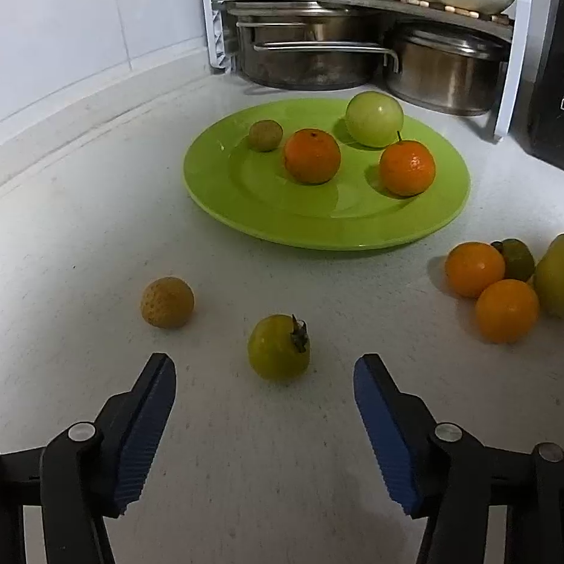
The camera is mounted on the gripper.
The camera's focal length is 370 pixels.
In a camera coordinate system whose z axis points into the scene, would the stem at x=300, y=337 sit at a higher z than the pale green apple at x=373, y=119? no
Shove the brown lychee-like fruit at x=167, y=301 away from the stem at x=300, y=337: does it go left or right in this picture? left
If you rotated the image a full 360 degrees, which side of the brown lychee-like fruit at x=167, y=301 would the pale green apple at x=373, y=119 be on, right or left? right
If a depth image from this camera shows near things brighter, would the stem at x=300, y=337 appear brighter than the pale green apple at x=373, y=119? yes
